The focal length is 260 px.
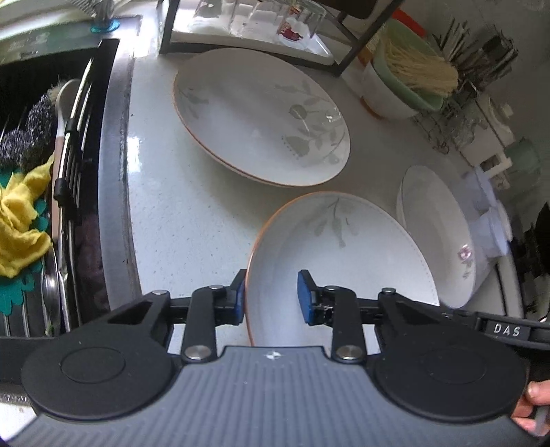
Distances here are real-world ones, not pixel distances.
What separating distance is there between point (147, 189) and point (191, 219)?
0.043m

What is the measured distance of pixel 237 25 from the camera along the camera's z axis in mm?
301

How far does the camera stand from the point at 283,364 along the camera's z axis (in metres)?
0.056

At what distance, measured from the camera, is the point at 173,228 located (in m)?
0.181

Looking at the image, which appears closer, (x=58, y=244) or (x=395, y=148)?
(x=58, y=244)

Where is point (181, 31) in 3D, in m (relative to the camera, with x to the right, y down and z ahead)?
(-0.112, -0.222, 0.236)

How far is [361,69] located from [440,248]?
1.282ft

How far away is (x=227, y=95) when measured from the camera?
0.256m

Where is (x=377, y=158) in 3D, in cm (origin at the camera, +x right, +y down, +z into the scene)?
(14.3, -8.1, 33.7)

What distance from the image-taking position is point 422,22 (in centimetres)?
41.9

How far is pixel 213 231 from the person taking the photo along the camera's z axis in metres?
0.195

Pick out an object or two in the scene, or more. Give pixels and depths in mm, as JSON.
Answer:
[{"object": "larger leaf plate", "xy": [261, 116], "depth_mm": 264}, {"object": "counter", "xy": [179, 220], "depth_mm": 186}]

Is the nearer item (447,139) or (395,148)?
(395,148)

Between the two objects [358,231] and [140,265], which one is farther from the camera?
[358,231]

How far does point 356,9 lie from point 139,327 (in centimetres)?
50.9

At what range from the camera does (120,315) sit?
0.073 metres

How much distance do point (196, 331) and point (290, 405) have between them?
0.038m

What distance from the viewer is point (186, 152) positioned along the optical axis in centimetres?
21.0
